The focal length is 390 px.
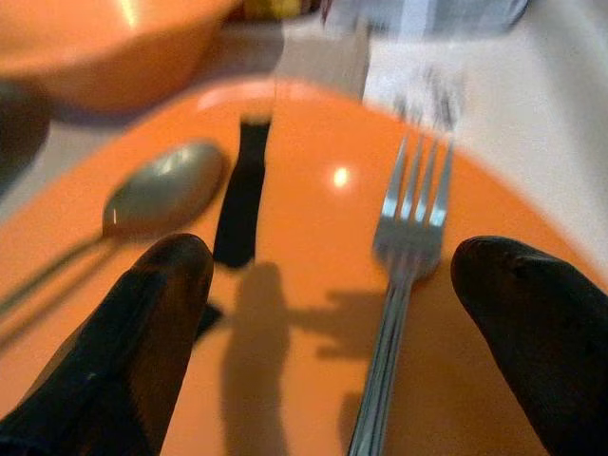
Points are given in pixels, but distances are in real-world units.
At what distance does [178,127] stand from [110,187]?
1.75 inches

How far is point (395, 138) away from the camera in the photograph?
0.584 ft

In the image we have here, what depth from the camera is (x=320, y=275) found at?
0.140 meters

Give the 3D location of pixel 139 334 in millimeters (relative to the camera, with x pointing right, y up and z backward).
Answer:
(-27, -18, -63)

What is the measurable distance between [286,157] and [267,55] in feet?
0.454

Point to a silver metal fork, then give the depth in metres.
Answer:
(405, 237), 0.141 metres

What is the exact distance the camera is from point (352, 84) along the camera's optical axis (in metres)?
0.253

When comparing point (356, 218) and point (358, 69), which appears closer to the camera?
point (356, 218)

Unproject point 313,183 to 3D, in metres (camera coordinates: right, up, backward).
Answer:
(0.005, 0.017, -0.168)

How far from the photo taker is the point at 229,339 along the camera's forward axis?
0.126 m

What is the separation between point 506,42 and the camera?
255 mm

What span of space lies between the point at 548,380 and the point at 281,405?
0.228 feet

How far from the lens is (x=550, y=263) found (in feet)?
0.249

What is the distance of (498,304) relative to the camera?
0.084 m

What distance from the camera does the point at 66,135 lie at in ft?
0.733

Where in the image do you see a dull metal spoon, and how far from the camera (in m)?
(157, 195), 0.165 m

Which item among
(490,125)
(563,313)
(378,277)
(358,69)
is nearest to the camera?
(563,313)

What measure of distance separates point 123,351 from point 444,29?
27.6cm

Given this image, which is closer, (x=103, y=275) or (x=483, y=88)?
(x=103, y=275)
